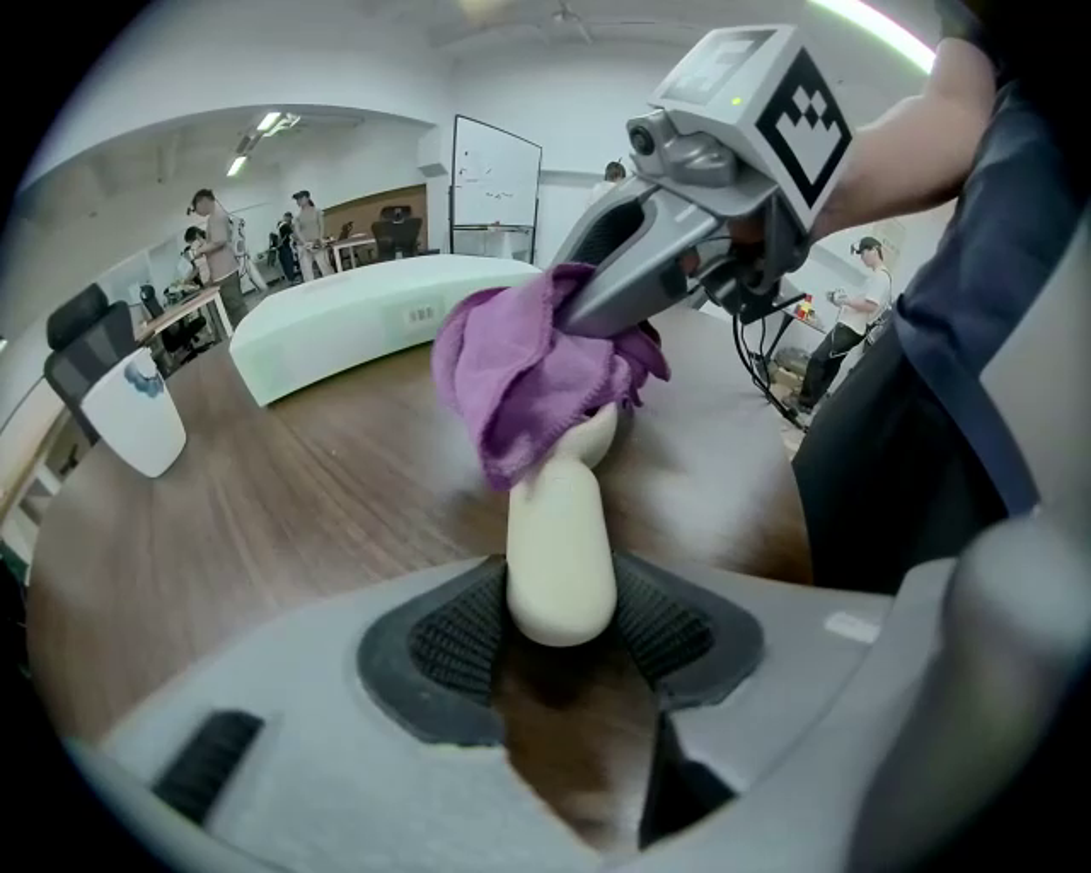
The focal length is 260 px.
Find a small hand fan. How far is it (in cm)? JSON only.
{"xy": [561, 548], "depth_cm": 8.8}
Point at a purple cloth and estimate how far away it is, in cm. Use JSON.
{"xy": [532, 374], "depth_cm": 11.2}
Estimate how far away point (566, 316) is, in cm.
12.8
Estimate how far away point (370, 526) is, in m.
0.11
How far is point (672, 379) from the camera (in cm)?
25.1
